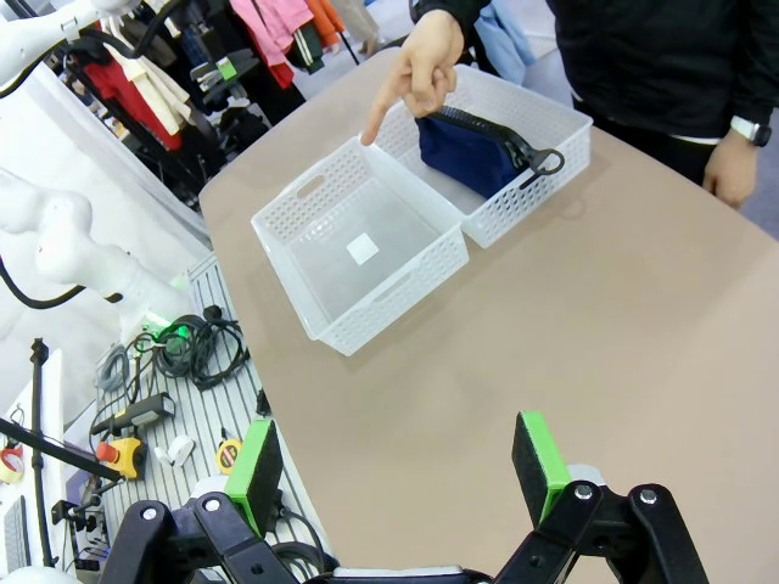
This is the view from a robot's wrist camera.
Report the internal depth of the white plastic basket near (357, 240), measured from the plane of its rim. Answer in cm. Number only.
7
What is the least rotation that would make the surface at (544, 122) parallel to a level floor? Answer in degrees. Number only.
79
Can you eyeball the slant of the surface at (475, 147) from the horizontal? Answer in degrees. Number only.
76
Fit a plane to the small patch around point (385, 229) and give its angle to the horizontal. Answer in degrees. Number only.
0
